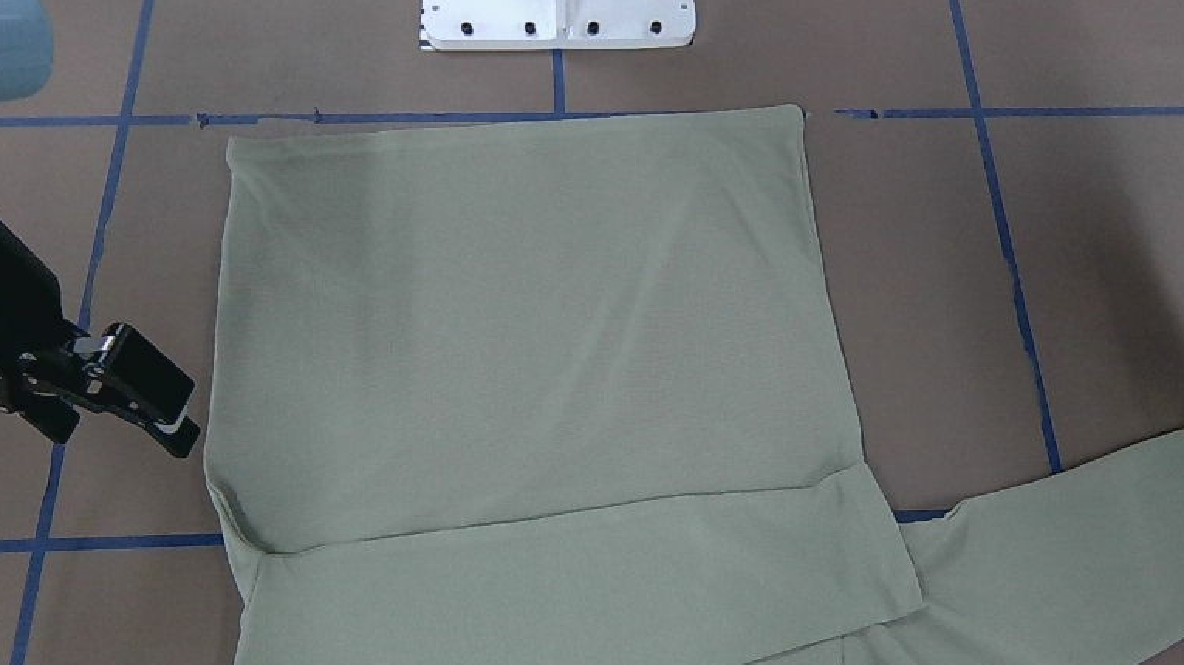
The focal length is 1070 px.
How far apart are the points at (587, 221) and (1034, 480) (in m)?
0.44
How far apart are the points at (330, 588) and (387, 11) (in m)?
0.57
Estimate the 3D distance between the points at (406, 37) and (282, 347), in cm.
34.3
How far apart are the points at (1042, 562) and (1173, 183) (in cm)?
41.4
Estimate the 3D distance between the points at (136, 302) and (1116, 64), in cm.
94.5
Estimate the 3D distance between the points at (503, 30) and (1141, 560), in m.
0.73
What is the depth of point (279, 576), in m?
0.79
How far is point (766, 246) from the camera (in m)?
0.94
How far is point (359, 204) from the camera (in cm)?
94.7
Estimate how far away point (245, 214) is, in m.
0.93
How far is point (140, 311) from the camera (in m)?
0.89
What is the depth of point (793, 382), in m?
0.89
